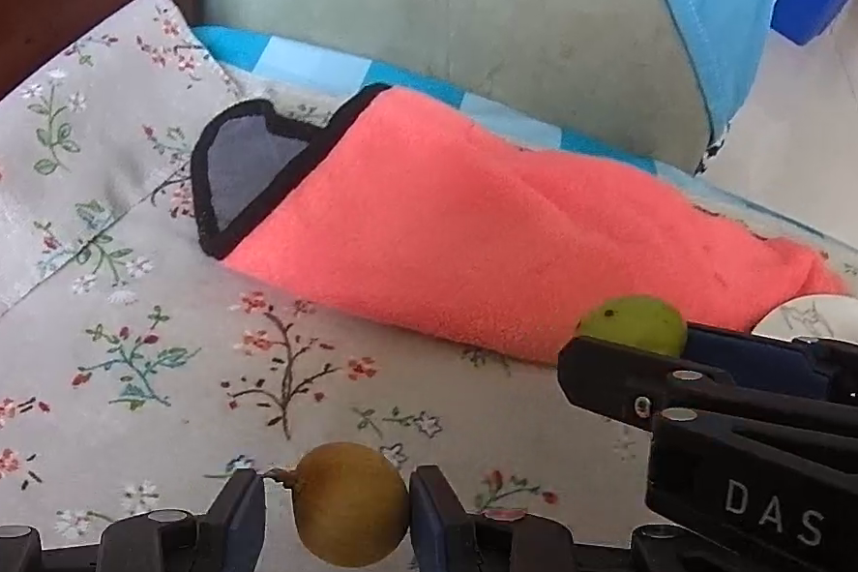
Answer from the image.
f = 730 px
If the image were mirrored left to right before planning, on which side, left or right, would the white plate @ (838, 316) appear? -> Left
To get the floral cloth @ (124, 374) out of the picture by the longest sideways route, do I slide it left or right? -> Right
